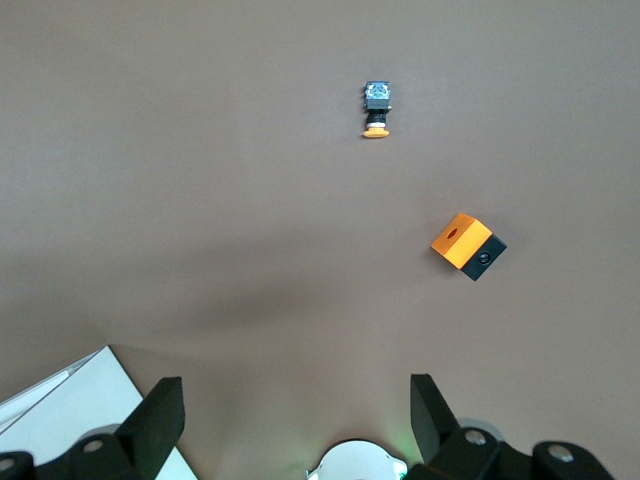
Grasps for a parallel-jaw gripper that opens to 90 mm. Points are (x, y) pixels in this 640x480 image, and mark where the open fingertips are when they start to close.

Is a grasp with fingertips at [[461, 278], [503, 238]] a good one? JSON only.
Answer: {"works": true}

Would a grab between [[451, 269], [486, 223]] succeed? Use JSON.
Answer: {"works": true}

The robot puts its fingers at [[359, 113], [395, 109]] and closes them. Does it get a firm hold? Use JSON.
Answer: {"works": true}

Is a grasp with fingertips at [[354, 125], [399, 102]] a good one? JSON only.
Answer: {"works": true}

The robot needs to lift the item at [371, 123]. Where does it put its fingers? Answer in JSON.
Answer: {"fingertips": [[358, 109], [395, 109]]}

